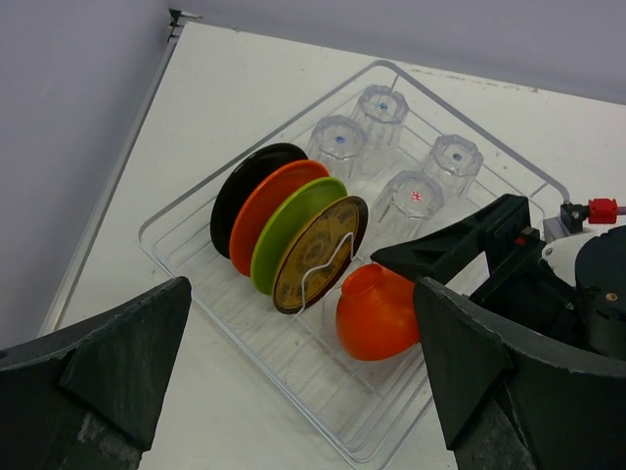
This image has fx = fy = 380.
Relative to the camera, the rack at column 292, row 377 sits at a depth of 43 cm.
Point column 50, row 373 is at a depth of 7 cm.
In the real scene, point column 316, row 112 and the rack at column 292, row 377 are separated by 40 cm, point to point.
